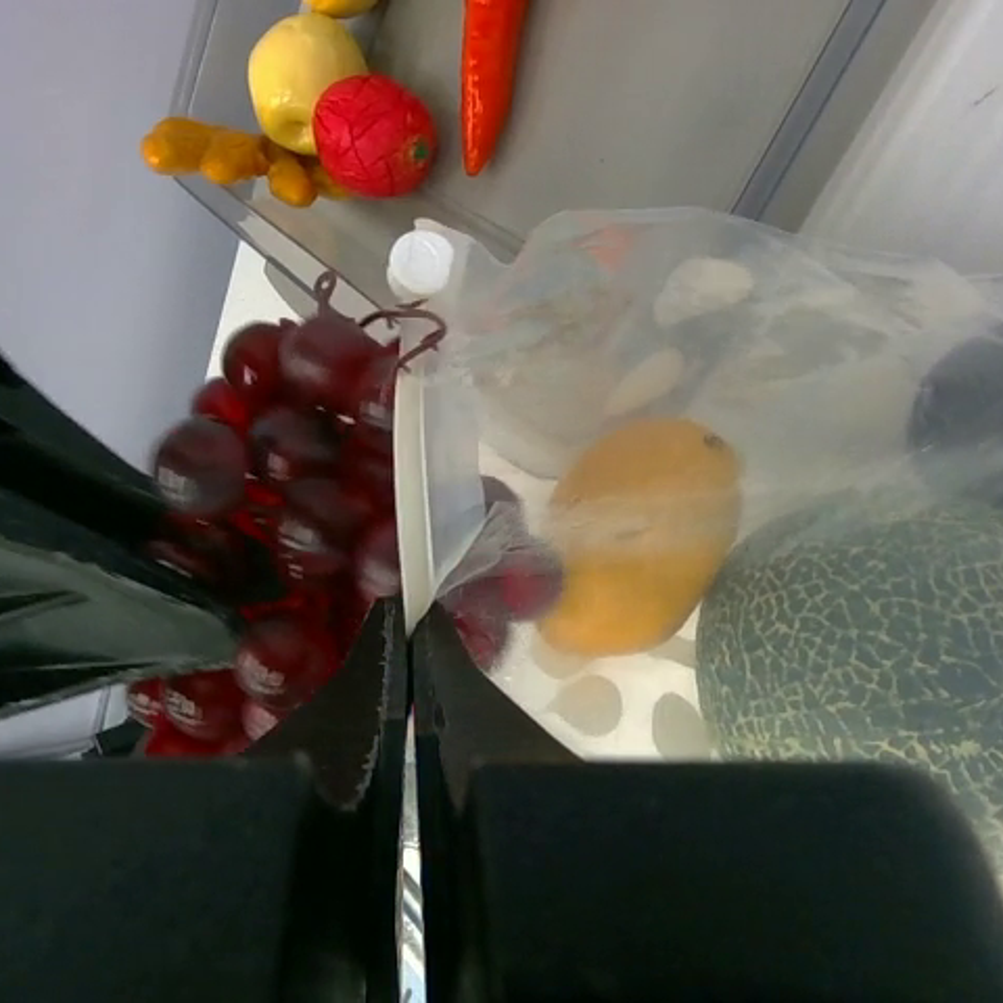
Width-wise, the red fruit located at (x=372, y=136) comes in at 68 mm.
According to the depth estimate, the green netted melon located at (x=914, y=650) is 224 mm from the camera.
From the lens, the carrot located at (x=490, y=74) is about 419 mm away.
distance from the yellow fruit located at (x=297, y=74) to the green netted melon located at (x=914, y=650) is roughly 430 mm
